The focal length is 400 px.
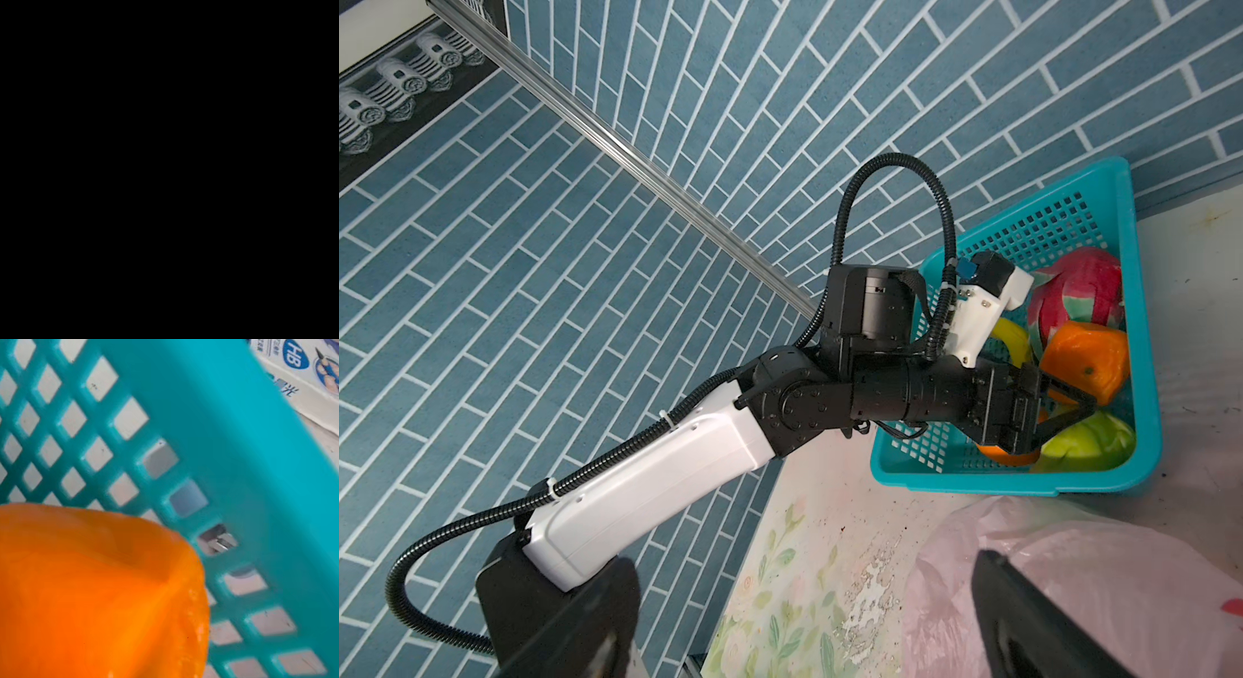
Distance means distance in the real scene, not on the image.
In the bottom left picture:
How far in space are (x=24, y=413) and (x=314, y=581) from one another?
0.082 m

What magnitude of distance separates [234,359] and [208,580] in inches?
1.69

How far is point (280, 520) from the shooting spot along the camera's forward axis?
8.4cm

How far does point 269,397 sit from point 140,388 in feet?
0.074

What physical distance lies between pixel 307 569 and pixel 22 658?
5.5cm

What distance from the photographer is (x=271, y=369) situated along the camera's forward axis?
0.235 m

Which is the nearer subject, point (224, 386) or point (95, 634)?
point (95, 634)

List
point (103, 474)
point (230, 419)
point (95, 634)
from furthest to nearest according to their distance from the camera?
point (103, 474)
point (230, 419)
point (95, 634)

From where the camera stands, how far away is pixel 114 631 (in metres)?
0.062

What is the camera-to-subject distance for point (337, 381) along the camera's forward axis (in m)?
0.255

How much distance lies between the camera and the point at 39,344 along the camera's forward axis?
9.5cm

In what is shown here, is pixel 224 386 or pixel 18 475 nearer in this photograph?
pixel 224 386

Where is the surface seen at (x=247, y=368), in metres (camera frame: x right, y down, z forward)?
(0.012, -0.022, 0.085)

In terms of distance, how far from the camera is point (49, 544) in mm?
68

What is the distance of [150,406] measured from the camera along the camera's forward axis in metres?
0.087

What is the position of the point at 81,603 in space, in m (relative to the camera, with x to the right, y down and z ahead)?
(-0.014, 0.014, 0.063)

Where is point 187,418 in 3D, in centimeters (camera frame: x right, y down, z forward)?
(0.2, -1.5, 8.4)

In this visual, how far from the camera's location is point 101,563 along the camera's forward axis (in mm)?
68

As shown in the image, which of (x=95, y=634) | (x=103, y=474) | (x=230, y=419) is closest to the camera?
(x=95, y=634)

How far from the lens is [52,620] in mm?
60

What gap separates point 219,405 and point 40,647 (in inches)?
1.99

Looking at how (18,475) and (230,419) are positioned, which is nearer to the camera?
(230,419)

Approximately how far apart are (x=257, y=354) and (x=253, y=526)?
16.1 cm
